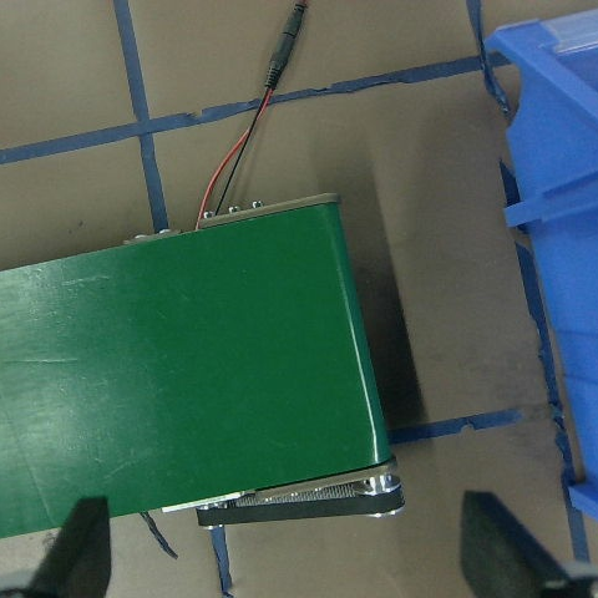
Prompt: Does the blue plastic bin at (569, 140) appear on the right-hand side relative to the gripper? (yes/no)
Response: Yes

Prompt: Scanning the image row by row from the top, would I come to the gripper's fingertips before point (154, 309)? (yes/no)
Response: No

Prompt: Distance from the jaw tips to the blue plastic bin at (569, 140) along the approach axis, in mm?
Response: 155

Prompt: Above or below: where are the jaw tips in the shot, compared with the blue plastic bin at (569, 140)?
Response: Below

